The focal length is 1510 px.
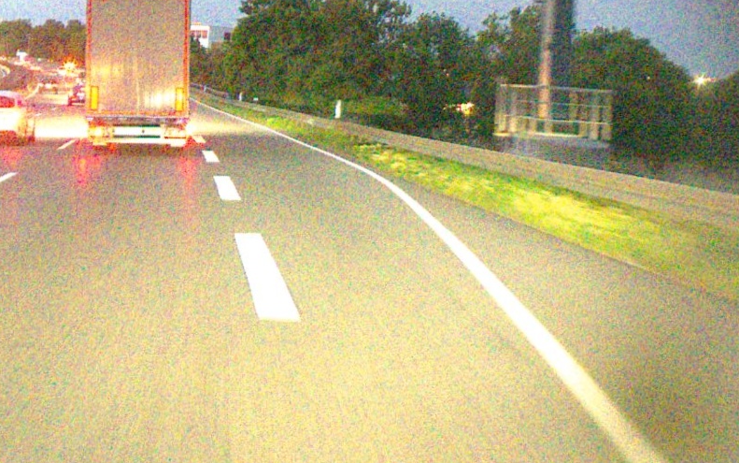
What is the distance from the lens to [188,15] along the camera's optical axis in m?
35.1

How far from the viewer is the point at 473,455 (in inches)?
263

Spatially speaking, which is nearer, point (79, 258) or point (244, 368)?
point (244, 368)

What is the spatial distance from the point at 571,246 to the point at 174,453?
10.0 metres

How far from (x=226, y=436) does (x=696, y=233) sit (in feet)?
31.6

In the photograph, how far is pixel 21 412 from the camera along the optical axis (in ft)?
24.1

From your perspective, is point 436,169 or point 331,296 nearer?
point 331,296

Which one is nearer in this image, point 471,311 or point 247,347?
point 247,347

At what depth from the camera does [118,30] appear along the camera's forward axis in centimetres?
3495

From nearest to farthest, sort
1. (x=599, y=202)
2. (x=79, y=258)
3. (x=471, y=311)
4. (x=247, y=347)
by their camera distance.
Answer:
(x=247, y=347)
(x=471, y=311)
(x=79, y=258)
(x=599, y=202)

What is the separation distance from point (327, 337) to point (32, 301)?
2653mm

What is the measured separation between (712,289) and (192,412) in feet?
21.1

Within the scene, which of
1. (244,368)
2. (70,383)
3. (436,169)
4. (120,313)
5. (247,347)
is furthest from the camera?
(436,169)

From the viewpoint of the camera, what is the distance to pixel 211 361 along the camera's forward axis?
29.0ft

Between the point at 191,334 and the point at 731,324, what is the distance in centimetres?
377

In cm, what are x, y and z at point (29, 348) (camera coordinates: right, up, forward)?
(-205, -67, 909)

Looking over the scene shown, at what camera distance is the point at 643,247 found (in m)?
15.3

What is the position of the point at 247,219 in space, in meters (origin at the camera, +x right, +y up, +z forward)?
(-1.50, 0.14, 18.54)

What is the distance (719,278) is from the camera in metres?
13.0

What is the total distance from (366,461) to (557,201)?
40.1ft

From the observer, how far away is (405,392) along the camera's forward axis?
8.03m

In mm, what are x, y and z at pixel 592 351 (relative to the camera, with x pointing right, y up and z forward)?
(1358, -691, 9439)

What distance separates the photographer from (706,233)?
15.8m
